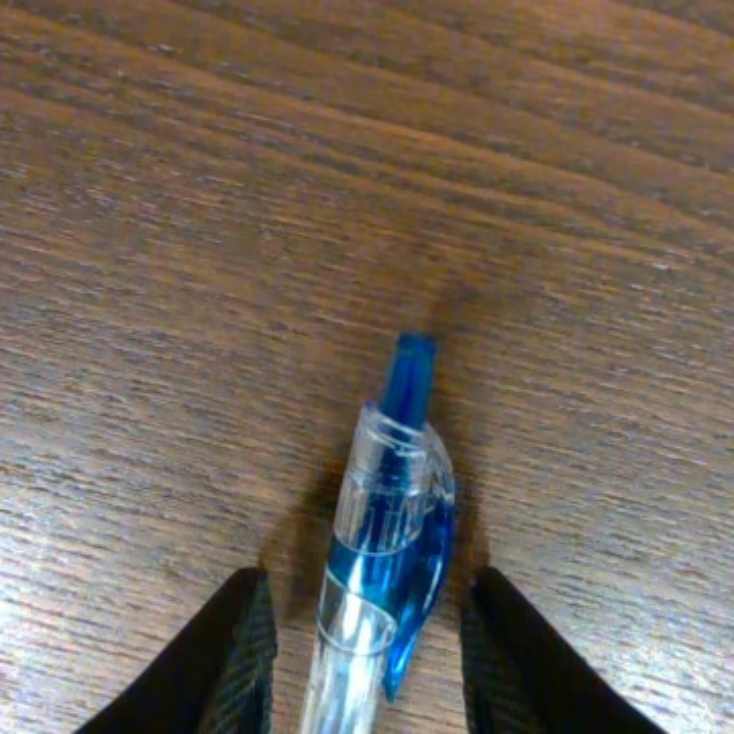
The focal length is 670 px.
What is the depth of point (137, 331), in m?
0.09
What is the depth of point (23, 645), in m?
0.10
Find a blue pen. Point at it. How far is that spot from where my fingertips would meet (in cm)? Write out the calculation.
Where the fingertips would meet: pixel (375, 602), depth ≈ 9.5 cm
Blue pen: pixel (394, 516), depth ≈ 8.5 cm
Ahead = object depth - fingertip depth = 8.5 - 9.5 = -1.0 cm
Right of the fingertips ≈ 0.3 cm
Down from the fingertips ≈ -1.5 cm
Total distance = √(ahead² + right² + down²) = √((-1.0)² + 0.3² + (-1.5)²) = 1.8 cm
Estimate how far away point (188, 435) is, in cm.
9.4
